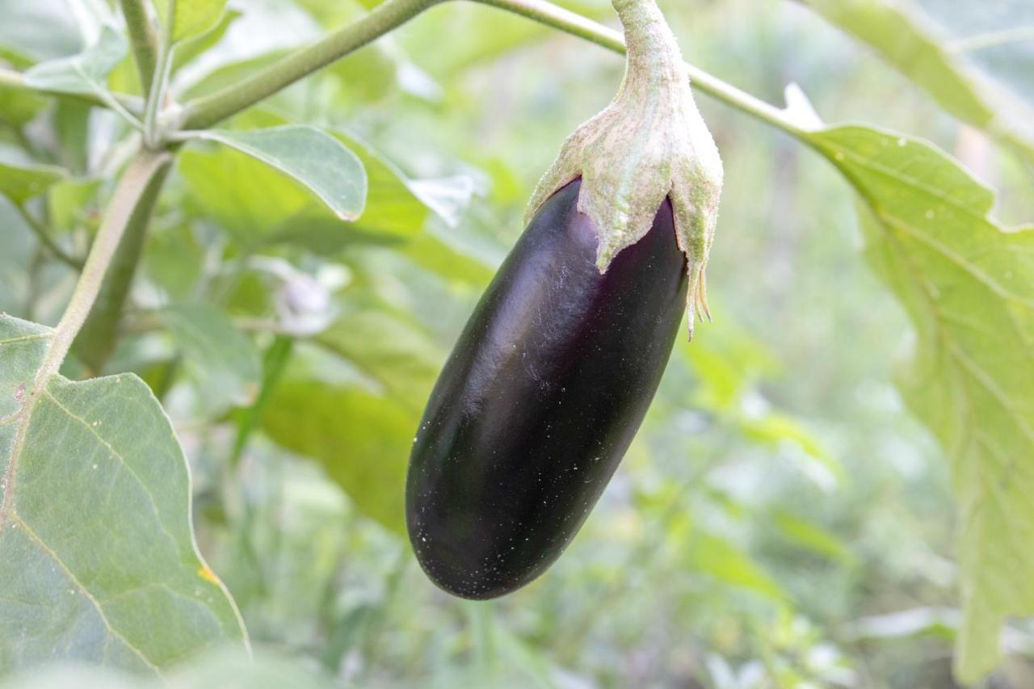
The estimated distance from the surface at (630,346) to the green plant stem located at (102,257) is 18.4 cm.
From where the picture was taken, the green leaf located at (305,162) is about 51.9 cm away.
Seen from the camera, the eggplant located at (540,400) lies at a depth of 46.3 cm.
The z-distance from the camera to the surface at (599,240) is 46.8 cm.
The distance from the camera to the surface at (432,492) is 48.2 cm.
Of the background plant stem located at (119,280) and the green plant stem located at (102,257), the one with the larger depth is the background plant stem.
In camera coordinates, the surface at (72,510) has a depth of 46.2 cm.
The surface at (630,346) has a depth from the camera of 46.5 cm.
